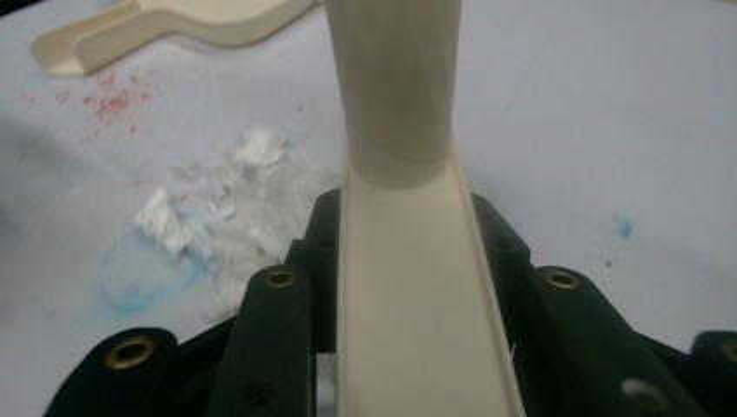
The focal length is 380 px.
**Question:** How far back from the lens is point (x=345, y=249)?
**Answer:** 8.1 centimetres

**Question:** How far back from the lens is point (x=92, y=344)?
**Answer:** 14.3 centimetres

**Question:** How far back from the lens is point (x=318, y=228)?
**Answer:** 9.1 centimetres

**Question:** How far back from the lens is point (x=108, y=80)?
**Answer:** 24.9 centimetres

**Question:** How far back from the lens is point (x=247, y=254)?
**Answer:** 16.3 centimetres

**Question:** How far back from the lens is point (x=687, y=202)?
**Answer:** 17.7 centimetres

**Question:** How far does the camera sit from point (x=277, y=212)?
**Answer:** 17.7 centimetres

